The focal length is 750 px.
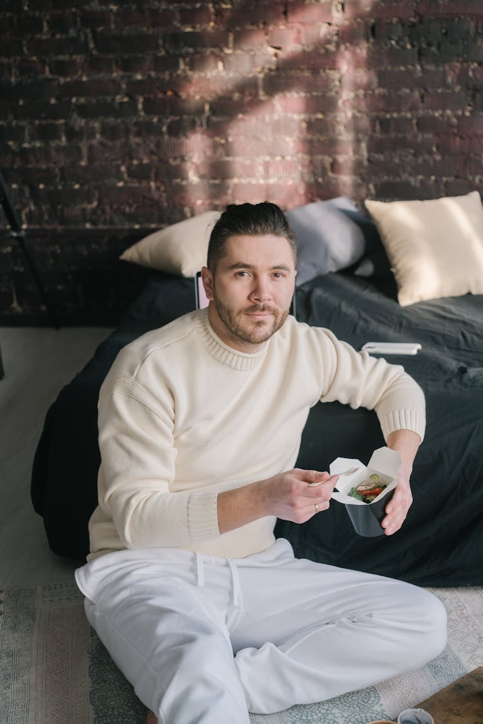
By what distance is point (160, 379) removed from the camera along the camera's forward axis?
63.2 inches

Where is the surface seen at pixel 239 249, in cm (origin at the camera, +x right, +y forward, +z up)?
(0, 160, 24)

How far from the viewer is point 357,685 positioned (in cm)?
166

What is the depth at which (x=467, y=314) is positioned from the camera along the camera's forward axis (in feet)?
9.54

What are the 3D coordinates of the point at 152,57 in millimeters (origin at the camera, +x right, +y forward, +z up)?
(-476, 4016, 1624)

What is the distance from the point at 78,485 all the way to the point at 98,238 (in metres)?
2.50

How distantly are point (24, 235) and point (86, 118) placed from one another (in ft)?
2.41

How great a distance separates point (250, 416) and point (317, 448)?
0.41 metres

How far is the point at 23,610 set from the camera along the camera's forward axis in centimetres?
204

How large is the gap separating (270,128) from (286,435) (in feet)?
8.87

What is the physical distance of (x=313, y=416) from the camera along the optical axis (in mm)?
2057

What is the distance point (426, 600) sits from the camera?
1692 millimetres

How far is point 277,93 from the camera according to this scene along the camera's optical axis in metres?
4.01

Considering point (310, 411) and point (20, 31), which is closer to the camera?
point (310, 411)

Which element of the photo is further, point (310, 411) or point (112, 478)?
point (310, 411)

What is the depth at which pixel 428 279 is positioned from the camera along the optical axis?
10.2 feet

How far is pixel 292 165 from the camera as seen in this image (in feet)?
13.5

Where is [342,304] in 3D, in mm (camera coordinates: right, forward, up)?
(408, 3049, 231)

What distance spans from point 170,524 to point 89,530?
337 mm

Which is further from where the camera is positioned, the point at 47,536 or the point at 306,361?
the point at 47,536

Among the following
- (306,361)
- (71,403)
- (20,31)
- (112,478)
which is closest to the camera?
(112,478)

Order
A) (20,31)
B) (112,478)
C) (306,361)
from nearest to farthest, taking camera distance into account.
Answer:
1. (112,478)
2. (306,361)
3. (20,31)

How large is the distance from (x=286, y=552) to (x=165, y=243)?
219cm
